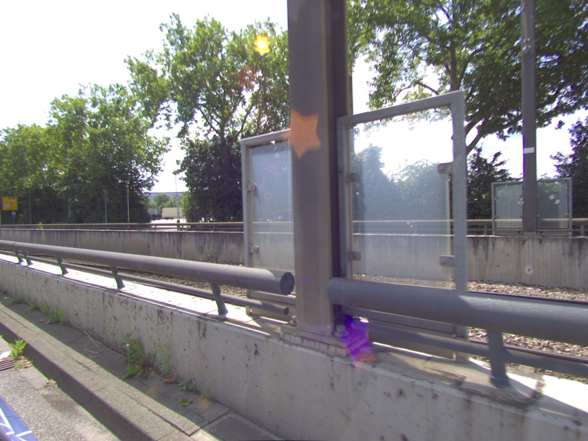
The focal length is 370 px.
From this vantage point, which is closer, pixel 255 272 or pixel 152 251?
pixel 255 272

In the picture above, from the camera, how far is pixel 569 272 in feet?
26.6

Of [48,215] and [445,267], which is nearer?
[445,267]

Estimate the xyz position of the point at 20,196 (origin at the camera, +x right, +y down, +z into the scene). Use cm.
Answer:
(-5322, -453, 7004)

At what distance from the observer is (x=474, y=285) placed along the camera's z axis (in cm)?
882

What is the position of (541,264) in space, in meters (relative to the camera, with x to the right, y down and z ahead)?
(5.61, 0.98, 8.48)

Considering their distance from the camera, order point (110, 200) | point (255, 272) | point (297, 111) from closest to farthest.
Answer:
1. point (297, 111)
2. point (255, 272)
3. point (110, 200)

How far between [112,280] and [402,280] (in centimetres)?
894

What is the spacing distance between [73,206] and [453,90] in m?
61.5

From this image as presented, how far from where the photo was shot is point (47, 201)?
59768 millimetres

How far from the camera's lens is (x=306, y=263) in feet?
41.3

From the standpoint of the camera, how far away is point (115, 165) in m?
41.4

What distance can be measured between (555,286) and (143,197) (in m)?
42.7

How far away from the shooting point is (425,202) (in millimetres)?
20097

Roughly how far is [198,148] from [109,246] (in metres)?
12.8

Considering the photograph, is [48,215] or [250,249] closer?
[250,249]

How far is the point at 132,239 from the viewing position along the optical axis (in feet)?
65.4

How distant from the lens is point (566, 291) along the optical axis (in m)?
7.92

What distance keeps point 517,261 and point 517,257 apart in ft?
0.32

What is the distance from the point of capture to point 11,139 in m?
58.5

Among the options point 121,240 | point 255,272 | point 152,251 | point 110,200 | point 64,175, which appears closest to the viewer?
point 255,272

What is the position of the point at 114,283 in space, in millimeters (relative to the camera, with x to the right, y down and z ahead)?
(-5673, 1949, 11466)

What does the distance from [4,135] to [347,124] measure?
74.3m
